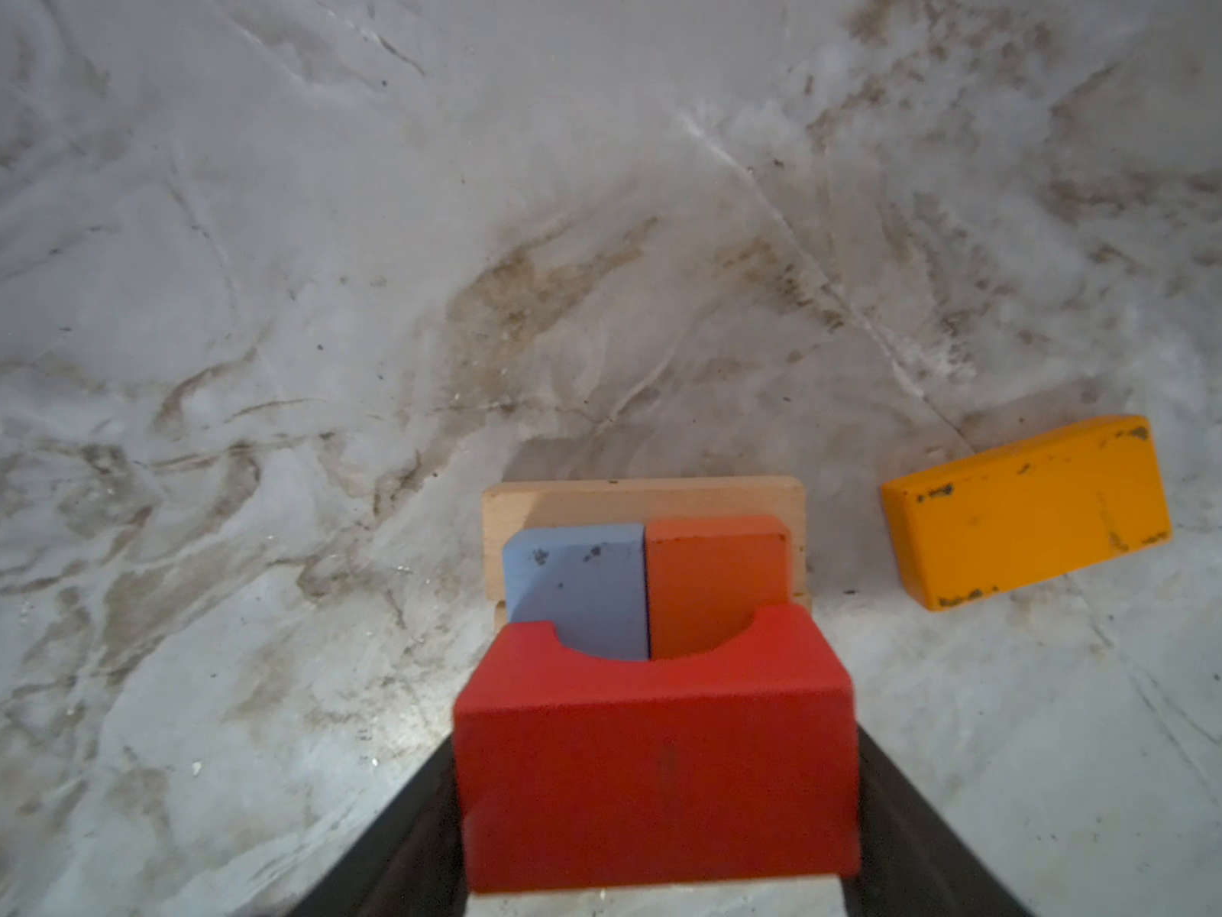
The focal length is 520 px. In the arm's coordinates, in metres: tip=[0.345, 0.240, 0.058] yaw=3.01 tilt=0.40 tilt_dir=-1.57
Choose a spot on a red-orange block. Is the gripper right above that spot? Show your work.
Red-orange block: pixel (717, 583)
Where the gripper would land: (651, 749)
Error right in the image: about 0.013 m
Error up in the image: about 0.025 m
Image right, in the arm's axes = (cos(yaw), sin(yaw)) = (cos(3.01), sin(3.01)) = (-0.991, 0.131)
Image up, in the arm's axes = (-sin(yaw), cos(yaw)) = (-0.131, -0.991)
Move = error right * image right + error up * image up = 0.013 * (-0.991, 0.131) + 0.025 * (-0.131, -0.991) = (-0.016, -0.023) m
New position = tip + move = (0.345, 0.240) + (-0.016, -0.023) = (0.329, 0.217) m
Distance to move = sqrt((-0.016)^2 + (-0.023)^2) = 0.028 m
Lined up (within 0.02 m)? 0.028 >= 0.02, so no
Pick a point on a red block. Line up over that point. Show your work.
Red block: pixel (657, 763)
Where the gripper would land: (651, 749)
Error right in the image: about 0.002 m
Error up in the image: about 0.009 m (measured parallel to the ground, though from here the point appears below the landing spot)
Image right, in the arm's axes = (cos(yaw), sin(yaw)) = (cos(3.01), sin(3.01)) = (-0.991, 0.131)
Image up, in the arm's axes = (-sin(yaw), cos(yaw)) = (-0.131, -0.991)
Move = error right * image right + error up * image up = 0.002 * (-0.991, 0.131) + 0.009 * (-0.131, -0.991) = (-0.003, -0.009) m
New position = tip + move = (0.345, 0.240) + (-0.003, -0.009) = (0.342, 0.231) m
Distance to move = sqrt((-0.003)^2 + (-0.009)^2) = 0.009 m
Lined up to begin with (within 0.02 m)? 0.009 < 0.02, so yes
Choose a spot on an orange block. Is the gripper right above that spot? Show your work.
Orange block: pixel (1030, 513)
Where the gripper would land: (651, 749)
Error right in the image: about 0.086 m
Error up in the image: about 0.036 m
Image right, in the arm's axes = (cos(yaw), sin(yaw)) = (cos(3.01), sin(3.01)) = (-0.991, 0.131)
Image up, in the arm's axes = (-sin(yaw), cos(yaw)) = (-0.131, -0.991)
Move = error right * image right + error up * image up = 0.086 * (-0.991, 0.131) + 0.036 * (-0.131, -0.991) = (-0.090, -0.024) m
New position = tip + move = (0.345, 0.240) + (-0.090, -0.024) = (0.255, 0.216) m
Distance to move = sqrt((-0.090)^2 + (-0.024)^2) = 0.093 m
Lined up (within 0.02 m)? 0.093 >= 0.02, so no
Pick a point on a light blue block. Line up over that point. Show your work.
Light blue block: pixel (578, 587)
Where the gripper would land: (651, 749)
Error right in the image: about -0.015 m
Error up in the image: about 0.024 m
Image right, in the arm's axes = (cos(yaw), sin(yaw)) = (cos(3.01), sin(3.01)) = (-0.991, 0.131)
Image up, in the arm's axes = (-sin(yaw), cos(yaw)) = (-0.131, -0.991)
Move = error right * image right + error up * image up = -0.015 * (-0.991, 0.131) + 0.024 * (-0.131, -0.991) = (0.012, -0.026) m
New position = tip + move = (0.345, 0.240) + (0.012, -0.026) = (0.357, 0.214) m
Distance to move = sqrt(0.012^2 + (-0.026)^2) = 0.029 m
Lined up to begin with (within 0.02 m)? 0.029 >= 0.02, so no
